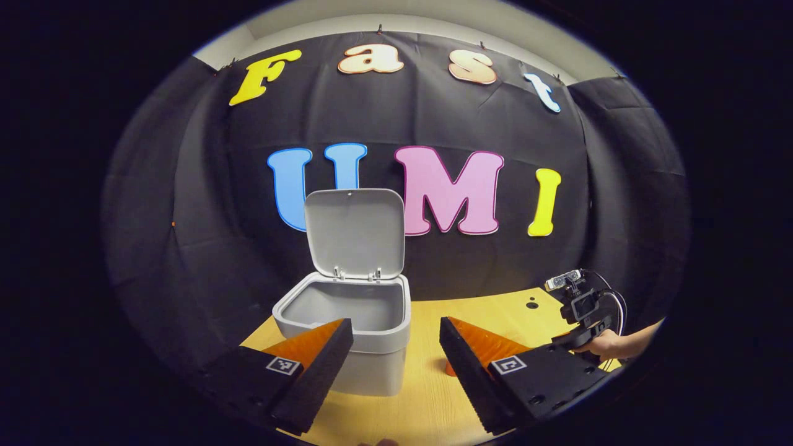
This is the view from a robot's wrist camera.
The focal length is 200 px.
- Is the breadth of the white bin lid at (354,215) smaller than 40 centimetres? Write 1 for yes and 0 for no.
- 1
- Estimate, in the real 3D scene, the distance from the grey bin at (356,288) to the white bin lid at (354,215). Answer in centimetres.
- 18.6 centimetres
